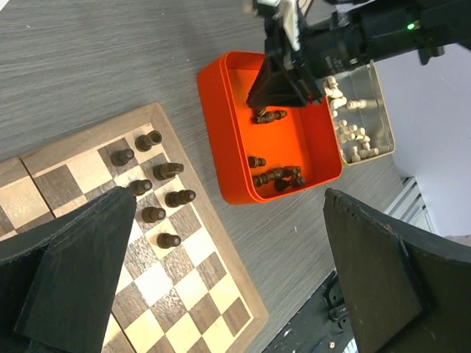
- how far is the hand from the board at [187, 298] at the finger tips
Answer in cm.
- ~22.6 centimeters
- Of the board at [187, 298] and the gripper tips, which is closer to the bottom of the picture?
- The board at [187, 298]
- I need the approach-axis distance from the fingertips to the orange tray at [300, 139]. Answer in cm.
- ~26.8 centimeters
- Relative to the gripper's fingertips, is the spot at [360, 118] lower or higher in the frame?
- Higher
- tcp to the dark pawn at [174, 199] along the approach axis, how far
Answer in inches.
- ~3.7 inches
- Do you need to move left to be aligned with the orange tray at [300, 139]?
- No
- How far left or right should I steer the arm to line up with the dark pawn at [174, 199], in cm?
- Left by 5.7 centimeters
